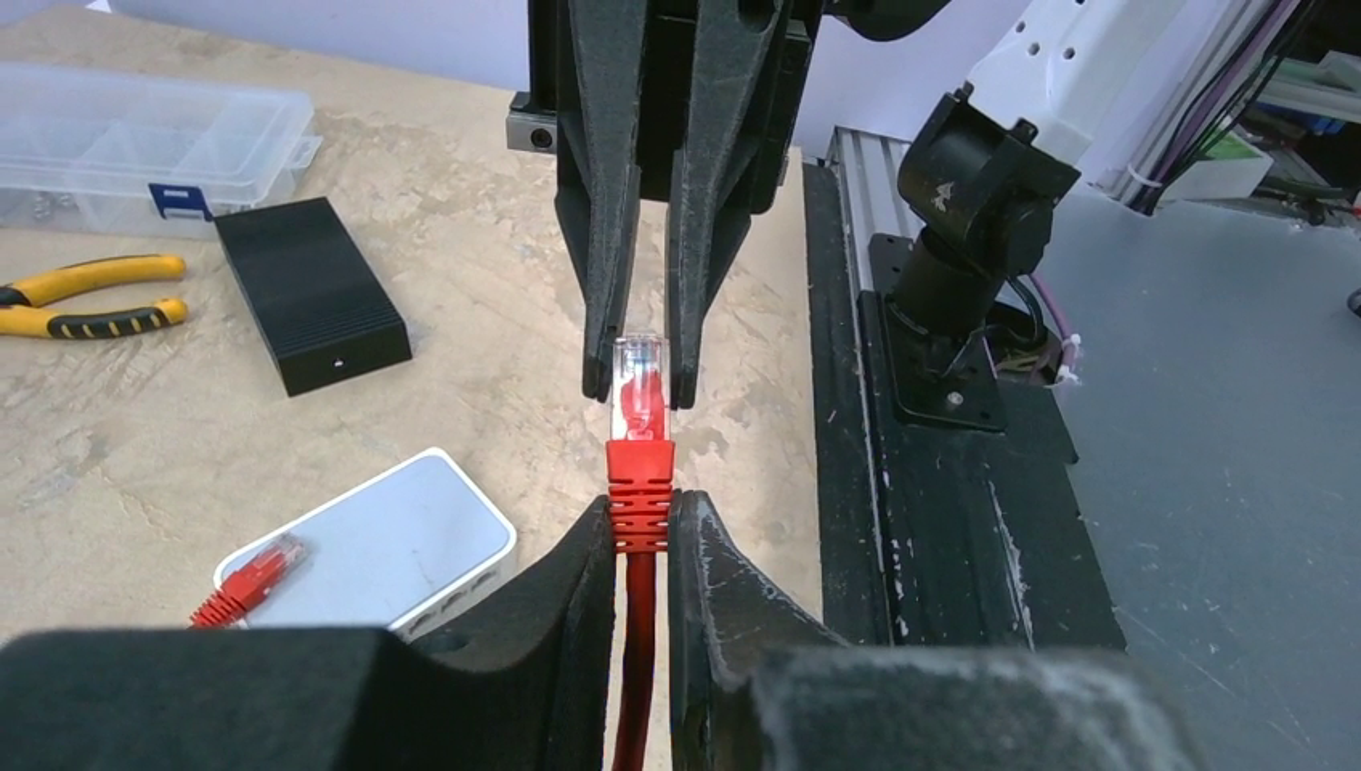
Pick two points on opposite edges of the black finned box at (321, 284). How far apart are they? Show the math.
Real size ≈ 6.6 cm
Endpoints: (254, 315), (367, 264)
Size in pixels = √((367 − 254)² + (315 − 264)²) = 124 px
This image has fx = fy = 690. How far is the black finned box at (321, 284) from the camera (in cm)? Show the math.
Distance from the camera = focal length × real size ÷ size in pixels = 690 × 6.6 ÷ 124 = 36.7 cm
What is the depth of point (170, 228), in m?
0.42
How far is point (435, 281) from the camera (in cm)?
44.6
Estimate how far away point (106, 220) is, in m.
0.42
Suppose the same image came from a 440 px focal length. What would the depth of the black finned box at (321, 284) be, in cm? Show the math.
Distance from the camera = focal length × real size ÷ size in pixels = 440 × 6.6 ÷ 124 = 23.4 cm
